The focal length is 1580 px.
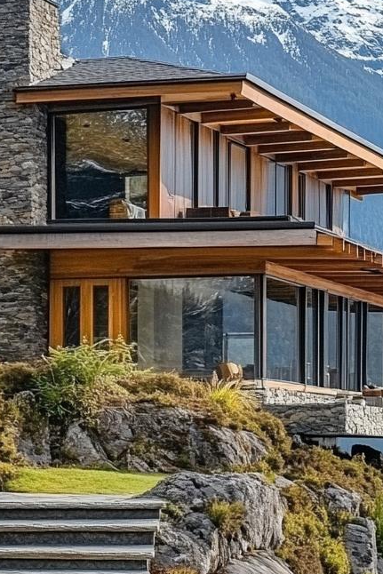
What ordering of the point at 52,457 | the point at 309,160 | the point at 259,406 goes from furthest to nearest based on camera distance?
the point at 309,160 > the point at 259,406 > the point at 52,457

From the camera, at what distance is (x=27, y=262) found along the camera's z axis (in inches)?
1145

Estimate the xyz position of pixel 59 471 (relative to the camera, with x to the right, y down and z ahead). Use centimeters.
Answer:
(-155, 217, 1857)

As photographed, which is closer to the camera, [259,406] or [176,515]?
[176,515]

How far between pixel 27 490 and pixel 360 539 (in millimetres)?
5320

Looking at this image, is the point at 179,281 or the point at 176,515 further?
the point at 179,281

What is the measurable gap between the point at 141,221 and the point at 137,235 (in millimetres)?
277

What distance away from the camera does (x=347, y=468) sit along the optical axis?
2420 cm

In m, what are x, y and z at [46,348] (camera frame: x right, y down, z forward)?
(-2.64, 1.13, 28.86)

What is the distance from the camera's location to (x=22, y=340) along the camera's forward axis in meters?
29.1

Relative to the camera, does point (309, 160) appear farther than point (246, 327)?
Yes

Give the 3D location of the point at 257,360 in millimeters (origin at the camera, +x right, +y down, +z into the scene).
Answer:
(1139, 1268, 27383)

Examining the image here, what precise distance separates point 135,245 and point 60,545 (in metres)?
13.1

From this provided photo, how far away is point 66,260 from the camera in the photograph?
1134 inches

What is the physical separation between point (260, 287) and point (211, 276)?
919 mm

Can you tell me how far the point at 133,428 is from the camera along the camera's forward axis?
65.6 ft

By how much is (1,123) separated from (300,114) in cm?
563

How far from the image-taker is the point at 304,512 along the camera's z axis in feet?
63.7

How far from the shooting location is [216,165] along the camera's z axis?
30713 millimetres

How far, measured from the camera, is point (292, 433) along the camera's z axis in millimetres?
24065

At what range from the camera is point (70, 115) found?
29.5 meters

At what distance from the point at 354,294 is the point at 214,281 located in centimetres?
649

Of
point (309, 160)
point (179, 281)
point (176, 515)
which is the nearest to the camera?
point (176, 515)
